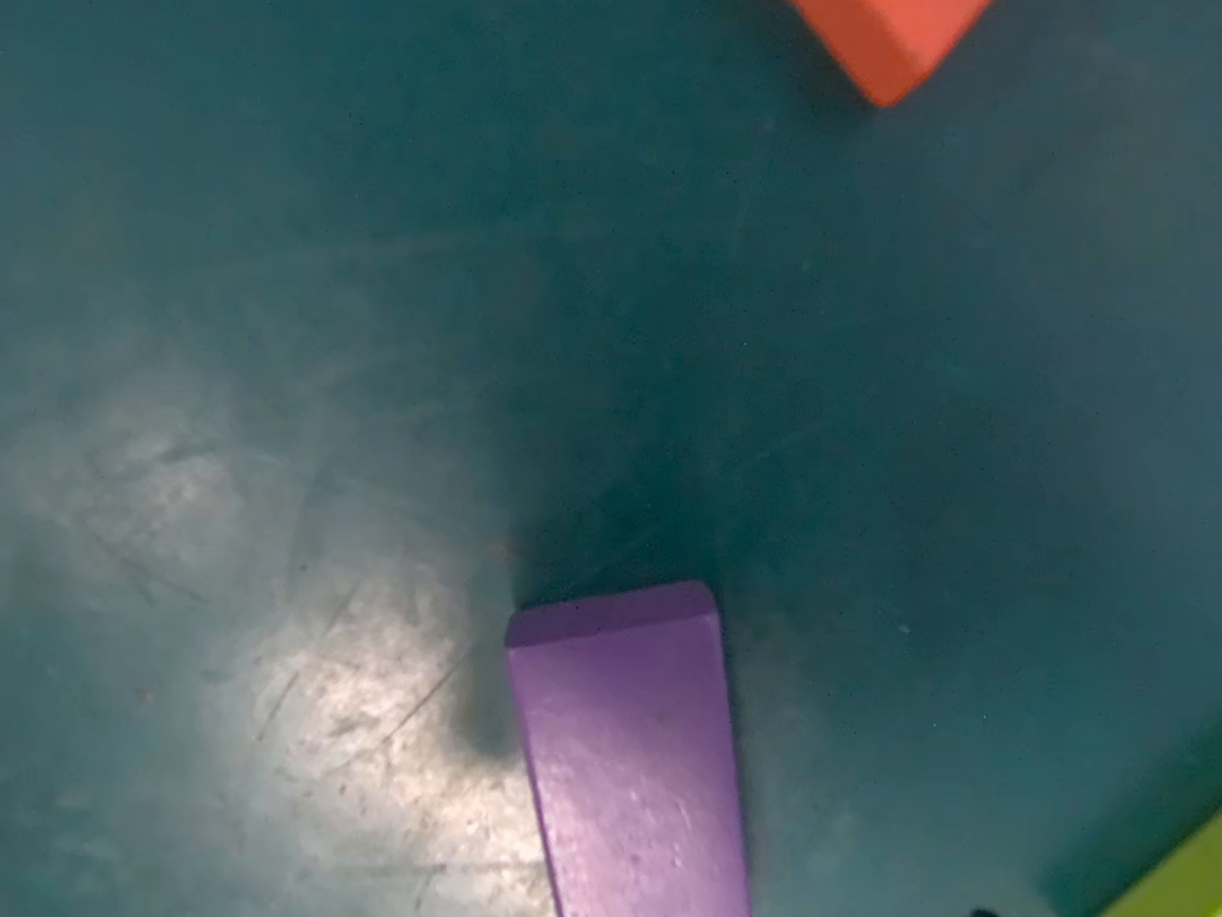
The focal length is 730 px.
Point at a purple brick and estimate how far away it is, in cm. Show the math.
Pixel: (611, 661)
Opposite edges: (540, 816), (738, 781)
Apparent size = √((738 - 540)² + (816 - 781)²) = 201 px
Actual size ≈ 2.8 cm
Depth = focal length · actual size / apparent size = 730 · 2.8 / 201 = 10.2 cm
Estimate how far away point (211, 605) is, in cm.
10.4
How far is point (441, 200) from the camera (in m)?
0.10
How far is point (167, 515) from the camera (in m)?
0.10
